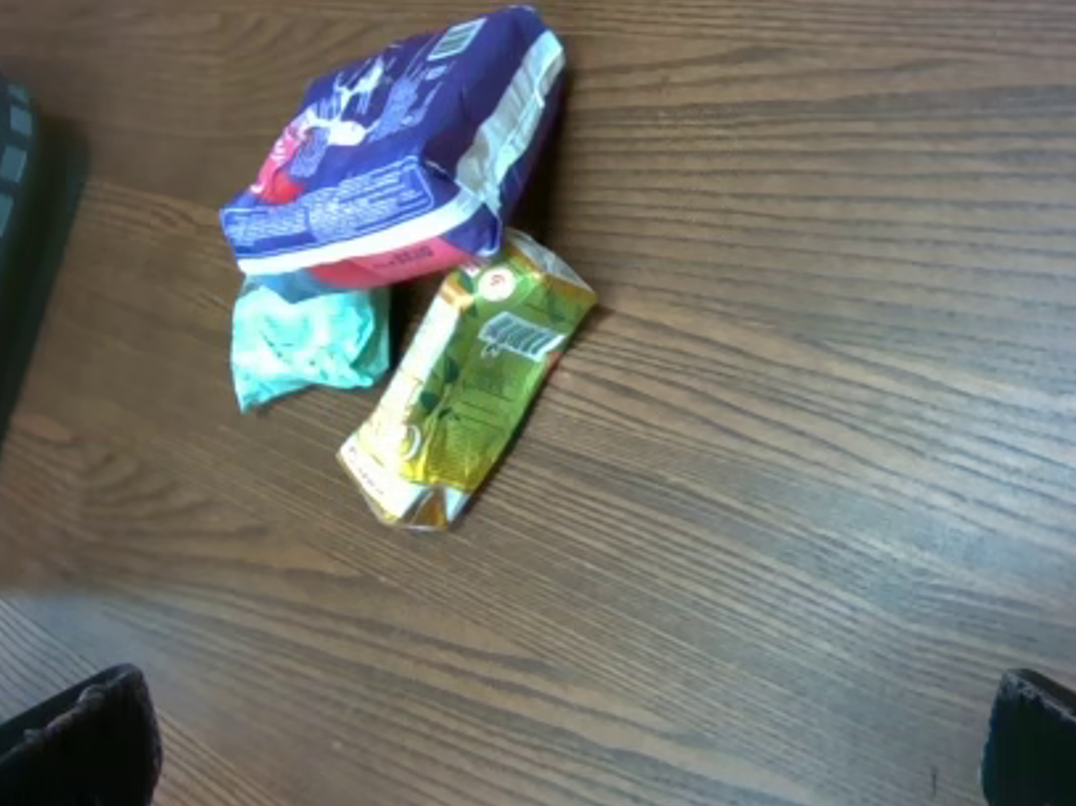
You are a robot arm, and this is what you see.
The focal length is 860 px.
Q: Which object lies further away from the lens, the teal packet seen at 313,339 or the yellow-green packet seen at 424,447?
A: the teal packet
